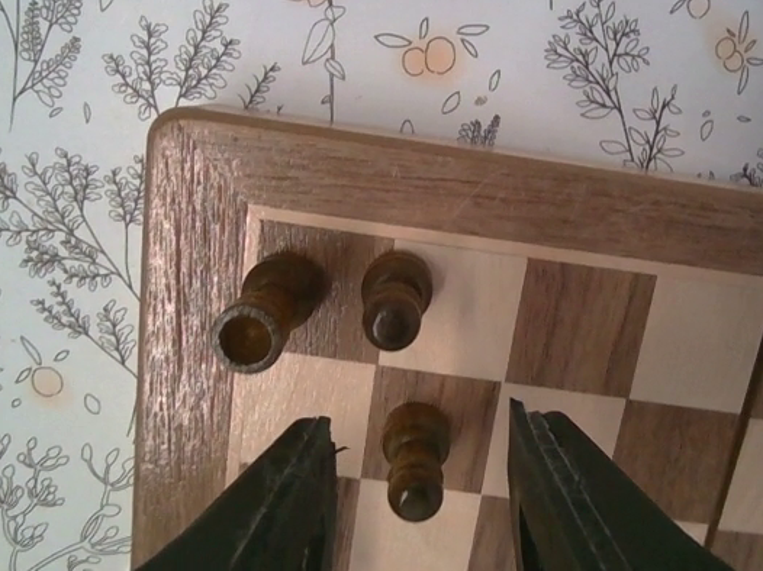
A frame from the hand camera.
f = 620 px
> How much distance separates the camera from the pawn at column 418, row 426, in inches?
~5.5 inches
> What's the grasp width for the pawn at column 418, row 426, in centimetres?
~1.2 centimetres
